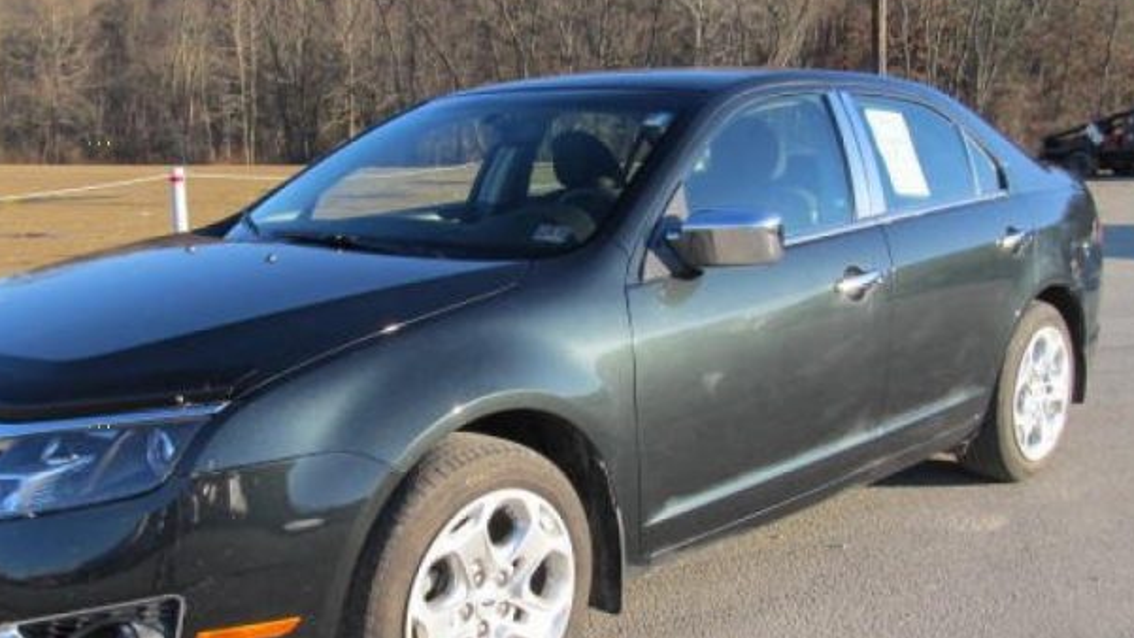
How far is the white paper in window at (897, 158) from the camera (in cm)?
461.3
